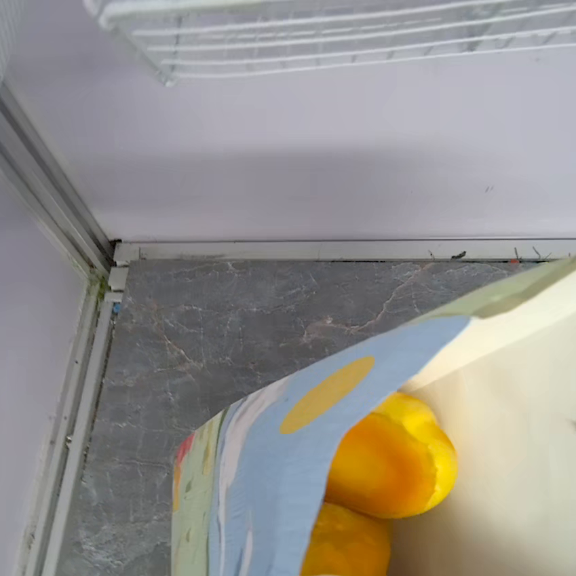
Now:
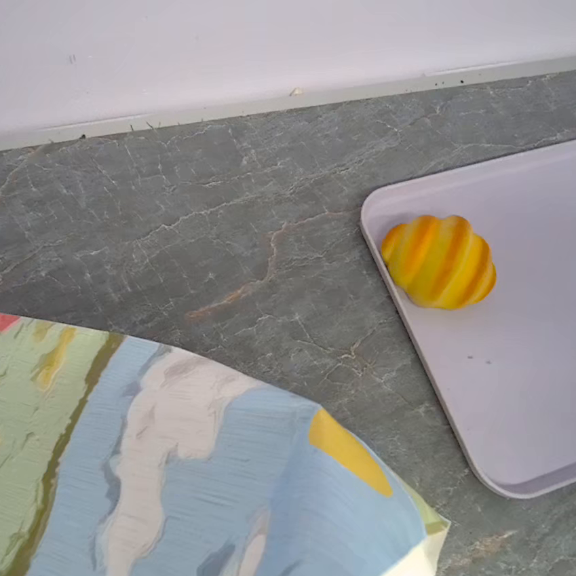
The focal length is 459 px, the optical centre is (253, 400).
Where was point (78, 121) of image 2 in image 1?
[467, 241]
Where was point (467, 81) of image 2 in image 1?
out of view
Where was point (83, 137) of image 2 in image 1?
[464, 256]
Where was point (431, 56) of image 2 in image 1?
out of view
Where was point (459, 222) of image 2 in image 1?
out of view
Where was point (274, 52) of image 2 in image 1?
out of view
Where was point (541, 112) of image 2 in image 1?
out of view
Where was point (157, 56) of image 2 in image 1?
out of view
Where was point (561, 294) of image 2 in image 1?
out of view
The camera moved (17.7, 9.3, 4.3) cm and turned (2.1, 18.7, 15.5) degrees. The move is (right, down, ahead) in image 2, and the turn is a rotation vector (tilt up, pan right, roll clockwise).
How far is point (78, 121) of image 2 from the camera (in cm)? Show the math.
Same point in image 1: (467, 241)
Lens distortion: small, but non-square pixels can throw off triangulation
Depth by eye ≈ 43.3 cm
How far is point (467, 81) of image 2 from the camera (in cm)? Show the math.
Same point in image 1: out of view, so can't triangulate
Depth by eye ≈ 48.0 cm
